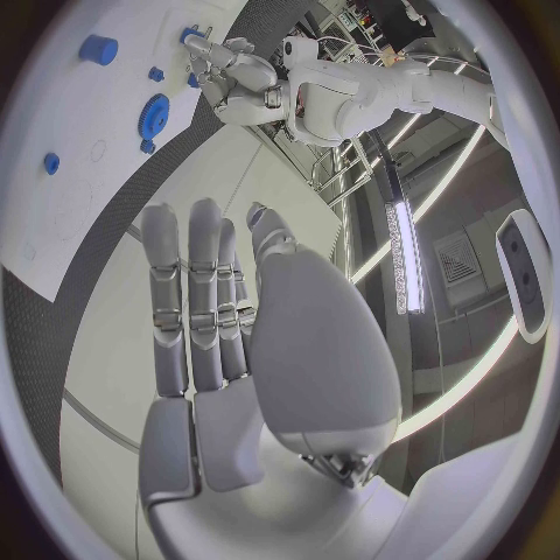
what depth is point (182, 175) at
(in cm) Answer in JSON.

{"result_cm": 80.3}

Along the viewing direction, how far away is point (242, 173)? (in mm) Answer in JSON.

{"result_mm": 1019}

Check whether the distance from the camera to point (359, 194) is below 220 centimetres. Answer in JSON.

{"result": false}

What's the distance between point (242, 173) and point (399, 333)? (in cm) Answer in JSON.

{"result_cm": 229.0}

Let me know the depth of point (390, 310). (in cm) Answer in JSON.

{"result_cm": 186.4}

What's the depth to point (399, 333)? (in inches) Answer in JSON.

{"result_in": 65.4}

